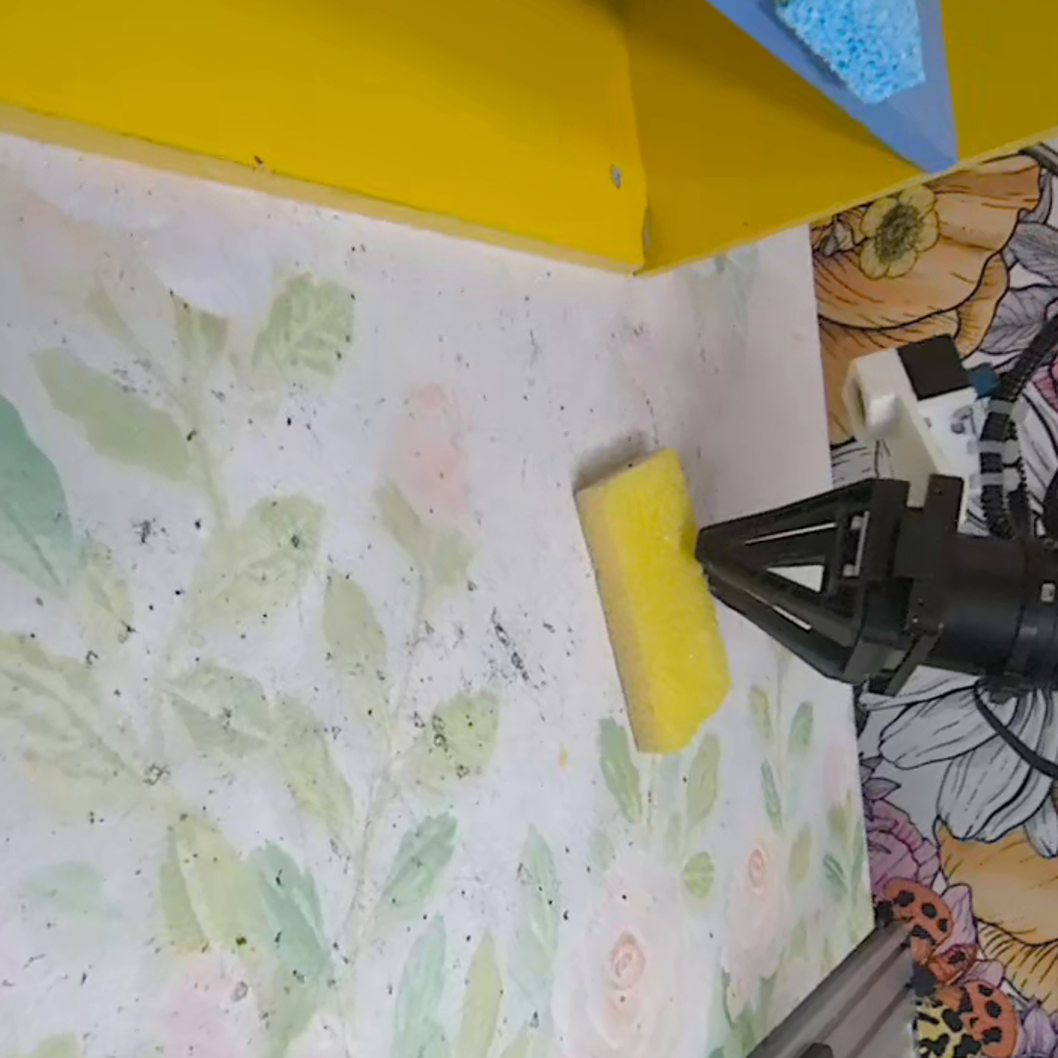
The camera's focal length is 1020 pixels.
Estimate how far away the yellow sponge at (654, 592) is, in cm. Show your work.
True size ≈ 12.5 cm
Edge pixels: (626, 469), (690, 742)
Size in pixels = sqrt((690 - 626)^2 + (742 - 469)^2) = 280 px
Depth = focal length * true size / size in pixels = 1020 * 12.5 / 280 = 45.5 cm
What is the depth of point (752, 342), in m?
0.606
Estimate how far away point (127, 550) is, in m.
0.256
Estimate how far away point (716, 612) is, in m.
0.538
